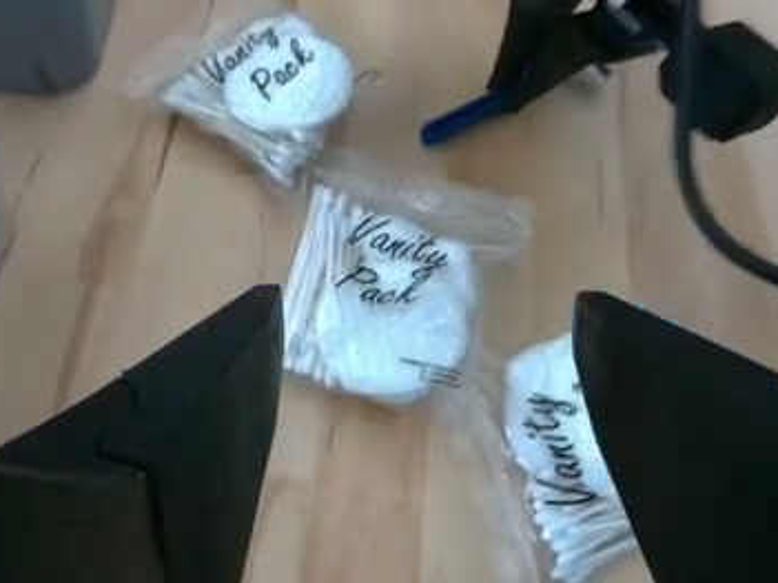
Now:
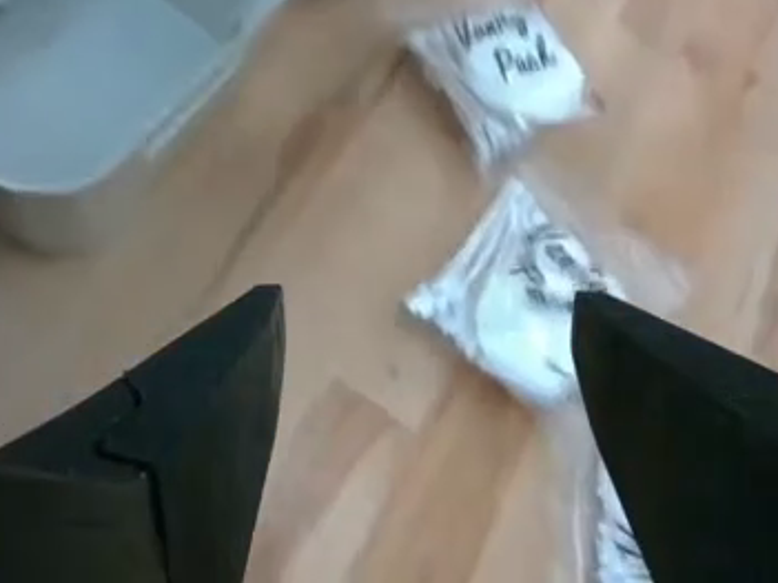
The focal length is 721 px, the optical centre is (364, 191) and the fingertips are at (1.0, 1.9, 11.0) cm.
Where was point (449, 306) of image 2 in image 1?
[293, 344]
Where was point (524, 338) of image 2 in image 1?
[371, 344]
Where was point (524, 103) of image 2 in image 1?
[295, 114]
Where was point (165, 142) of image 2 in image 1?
out of view
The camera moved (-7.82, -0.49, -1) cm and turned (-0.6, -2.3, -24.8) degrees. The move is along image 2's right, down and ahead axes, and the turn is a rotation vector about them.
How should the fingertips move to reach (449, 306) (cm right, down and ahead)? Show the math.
In image 1: (293, 344)
Lens distortion: small
With the camera's turn undone = (293, 344) rotated by (0.6, 2.3, 24.8) degrees = (266, 298)
Parallax in x = 266 - 449 = -183 px
Pixels from centre = 266 - 364 = -98 px
Depth = (focal length * move right - pixels from centre * move ahead) / parallax = (721 * (-7.82) - (-98) * (-1)) / (-183) = (-5638.22 - 98) / (-183) = -5736.22 / (-183) = 31.3 cm
Right of the camera = (x - centre x) * depth / focal length = (449 - 364) * 31.3 / 721 = 3.7 cm
Down from the camera = (y - centre y) * depth / focal length = (306 - 191) * 31.3 / 721 = 5.0 cm
Offset = (right, down, depth) - fingertips = (3.7, 5.0, 31.3) - (1.0, 1.9, 11.0) = (2.7, 3.1, 20.3) cm
Would the fingertips close on that exact spot? no
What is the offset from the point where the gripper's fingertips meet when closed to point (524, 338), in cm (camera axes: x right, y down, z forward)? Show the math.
In image 1: (371, 344)
Lens distortion: small
With the camera's turn undone = (371, 344) rotated by (0.6, 2.3, 24.8) degrees = (336, 331)
Parallax in x = 336 - 524 = -188 px
Pixels from centre = 336 - 364 = -28 px
Depth = (focal length * move right - pixels from centre * move ahead) / parallax = (721 * (-7.82) - (-28) * (-1)) / (-188) = (-5638.22 - 28) / (-188) = -5666.22 / (-188) = 30.1 cm
Right of the camera = (x - centre x) * depth / focal length = (524 - 364) * 30.1 / 721 = 6.7 cm
Down from the camera = (y - centre y) * depth / focal length = (338 - 191) * 30.1 / 721 = 6.1 cm
Offset = (right, down, depth) - fingertips = (6.7, 6.1, 30.1) - (1.0, 1.9, 11.0) = (5.7, 4.2, 19.1) cm
Would the fingertips close on that exact spot? no
